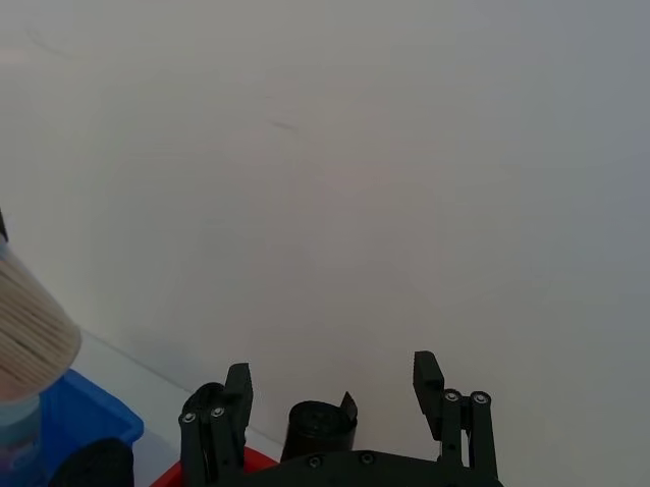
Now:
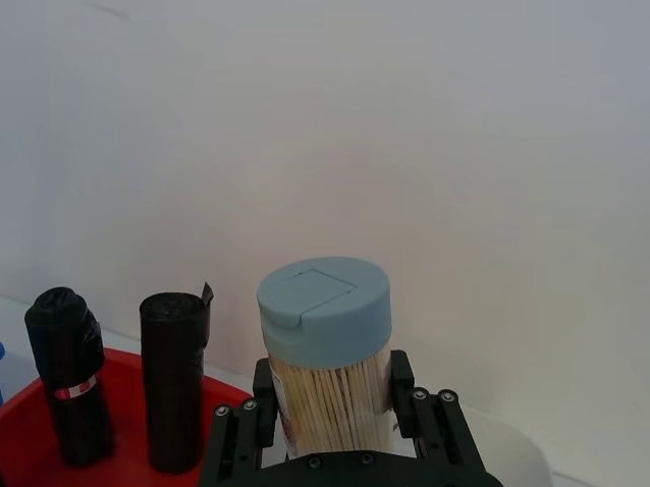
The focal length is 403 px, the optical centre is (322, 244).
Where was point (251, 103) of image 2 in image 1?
[410, 215]
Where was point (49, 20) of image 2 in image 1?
[231, 132]
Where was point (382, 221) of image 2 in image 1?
[547, 350]
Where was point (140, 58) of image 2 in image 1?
[305, 166]
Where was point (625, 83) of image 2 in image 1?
out of view
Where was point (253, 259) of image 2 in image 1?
[388, 368]
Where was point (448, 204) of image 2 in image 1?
[636, 343]
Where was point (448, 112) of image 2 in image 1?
[643, 243]
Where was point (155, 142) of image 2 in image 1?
[306, 241]
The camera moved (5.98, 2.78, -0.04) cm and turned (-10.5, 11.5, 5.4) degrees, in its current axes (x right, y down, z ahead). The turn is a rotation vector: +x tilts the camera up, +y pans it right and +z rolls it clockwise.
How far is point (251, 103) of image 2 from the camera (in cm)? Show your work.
In image 1: (410, 215)
Lens distortion: small
Without the rotation = (410, 215) rotated by (10.5, -11.5, -5.4) degrees = (322, 136)
Disparity in x = 322 - 251 = 71 px
Pixels from centre = 322 - 322 = 0 px
Depth = (focal length · move right - pixels from centre · move ahead) / disparity = (403 · 5.98 - 0 · (-0.04)) / 71 = (2409.94 - 0) / 71 = 2409.94 / 71 = 33.9 cm
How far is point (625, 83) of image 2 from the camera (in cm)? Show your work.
In image 1: out of view, so can't triangulate
Estimated depth ≈ 25.5 cm
